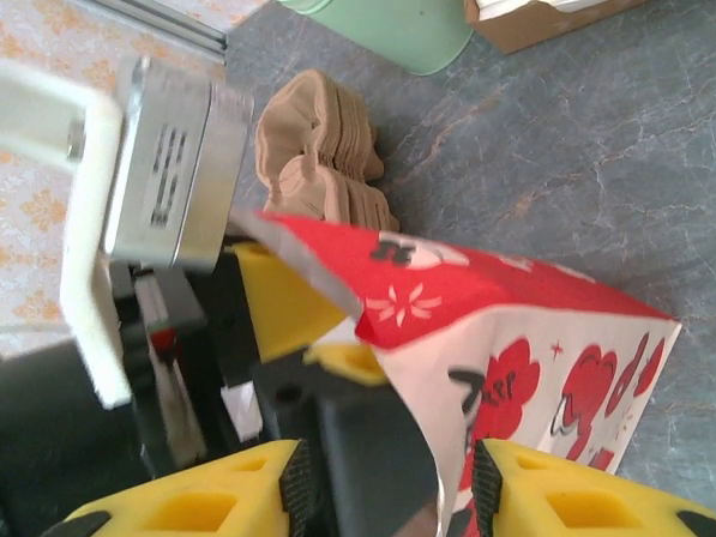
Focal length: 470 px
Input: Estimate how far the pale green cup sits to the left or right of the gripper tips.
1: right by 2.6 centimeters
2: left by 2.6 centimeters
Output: 1
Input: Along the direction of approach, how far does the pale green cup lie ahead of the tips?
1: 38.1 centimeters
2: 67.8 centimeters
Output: 1
